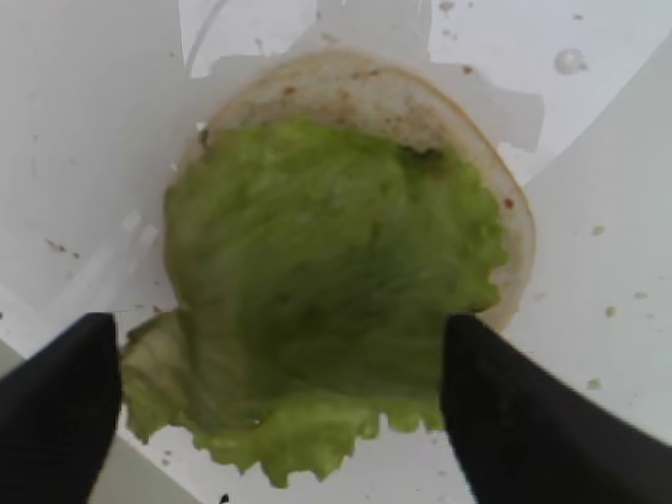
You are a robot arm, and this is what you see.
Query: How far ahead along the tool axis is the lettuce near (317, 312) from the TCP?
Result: 0.7 cm
